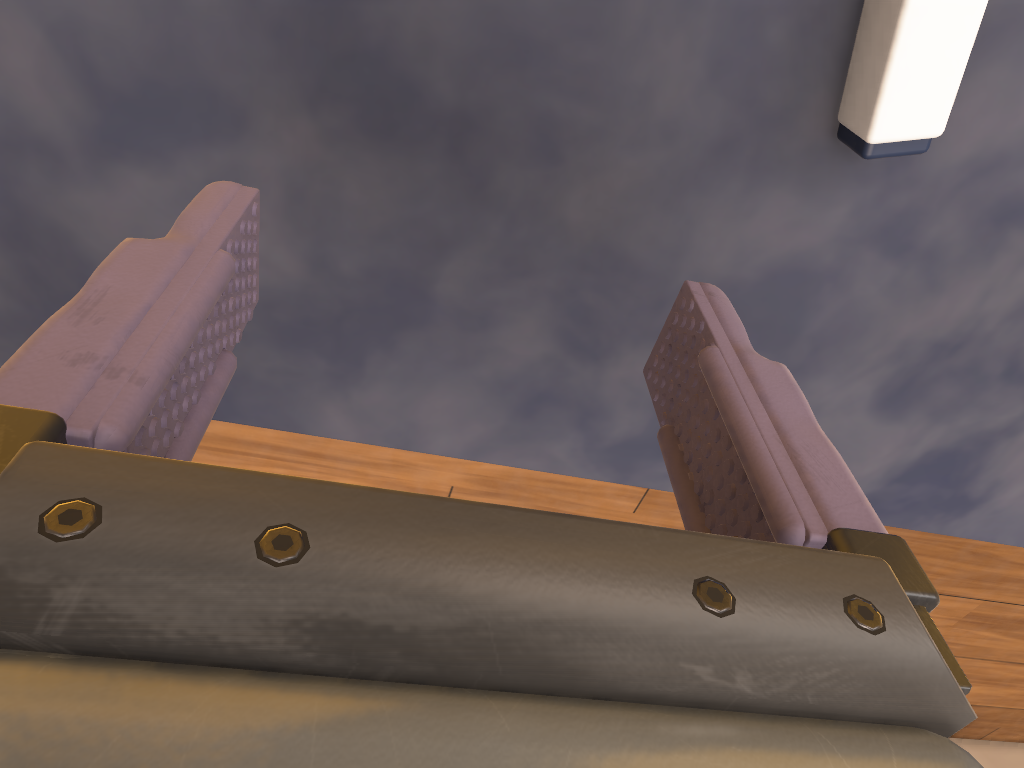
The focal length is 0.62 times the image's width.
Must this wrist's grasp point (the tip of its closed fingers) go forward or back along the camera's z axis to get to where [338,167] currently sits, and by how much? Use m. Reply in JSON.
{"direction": "forward", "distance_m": 0.032}

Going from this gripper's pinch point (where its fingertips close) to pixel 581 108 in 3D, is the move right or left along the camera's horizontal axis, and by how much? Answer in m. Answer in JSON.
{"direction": "right", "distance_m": 0.028}

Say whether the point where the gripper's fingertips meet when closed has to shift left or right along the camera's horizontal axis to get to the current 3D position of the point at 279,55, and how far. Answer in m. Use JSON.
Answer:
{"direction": "left", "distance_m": 0.050}

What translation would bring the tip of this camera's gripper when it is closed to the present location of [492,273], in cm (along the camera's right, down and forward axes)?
(0.3, -1.3, 5.6)

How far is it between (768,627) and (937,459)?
0.867ft

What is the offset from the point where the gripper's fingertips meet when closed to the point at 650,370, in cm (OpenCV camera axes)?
(4.4, 1.9, 1.0)

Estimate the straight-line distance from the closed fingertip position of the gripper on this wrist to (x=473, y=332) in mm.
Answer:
71

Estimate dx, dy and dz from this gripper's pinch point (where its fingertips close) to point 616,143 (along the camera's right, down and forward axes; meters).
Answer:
(0.039, -0.046, 0.032)

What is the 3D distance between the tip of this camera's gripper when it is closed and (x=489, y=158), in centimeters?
5.3

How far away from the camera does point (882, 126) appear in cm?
16.5

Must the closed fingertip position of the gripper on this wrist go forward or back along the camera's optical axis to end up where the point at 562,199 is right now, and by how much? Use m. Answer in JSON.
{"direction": "forward", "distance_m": 0.042}

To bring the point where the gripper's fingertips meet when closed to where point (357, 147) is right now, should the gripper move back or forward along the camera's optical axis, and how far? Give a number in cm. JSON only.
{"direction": "forward", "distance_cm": 2.8}

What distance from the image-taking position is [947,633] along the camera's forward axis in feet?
6.121

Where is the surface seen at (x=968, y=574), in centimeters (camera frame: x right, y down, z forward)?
(117.4, 49.0, 167.2)

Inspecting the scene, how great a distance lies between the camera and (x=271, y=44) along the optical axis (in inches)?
6.40

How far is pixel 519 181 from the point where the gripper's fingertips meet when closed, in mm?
54

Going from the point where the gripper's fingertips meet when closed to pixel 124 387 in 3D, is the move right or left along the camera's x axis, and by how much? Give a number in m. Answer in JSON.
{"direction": "left", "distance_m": 0.041}

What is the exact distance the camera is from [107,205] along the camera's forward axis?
0.186m

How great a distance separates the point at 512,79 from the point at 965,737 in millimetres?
3078
